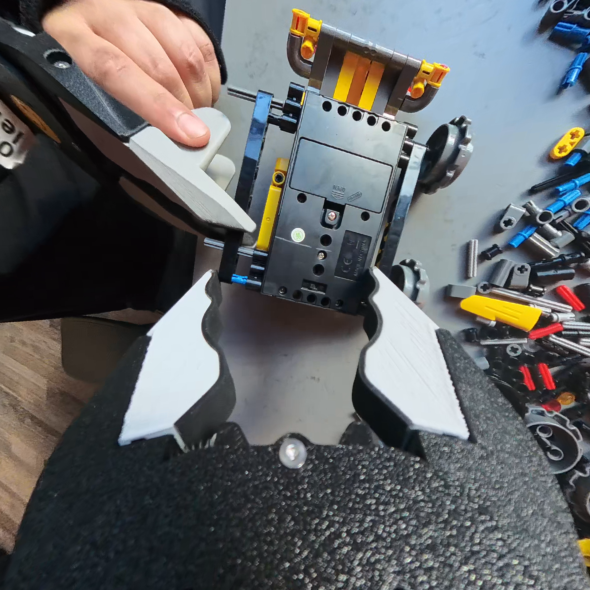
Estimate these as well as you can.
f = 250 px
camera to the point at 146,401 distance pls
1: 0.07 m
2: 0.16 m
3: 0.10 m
1: 0.07 m
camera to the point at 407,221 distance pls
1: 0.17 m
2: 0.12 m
1: 0.17 m
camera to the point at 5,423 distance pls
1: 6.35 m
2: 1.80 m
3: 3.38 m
2: 1.80 m
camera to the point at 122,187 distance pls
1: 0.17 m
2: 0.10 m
1: 0.17 m
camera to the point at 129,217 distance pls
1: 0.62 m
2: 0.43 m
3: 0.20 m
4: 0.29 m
4: 0.29 m
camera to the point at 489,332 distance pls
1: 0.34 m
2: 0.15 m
2: 0.15 m
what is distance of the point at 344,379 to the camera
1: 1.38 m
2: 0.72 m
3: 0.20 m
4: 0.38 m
3: 0.20 m
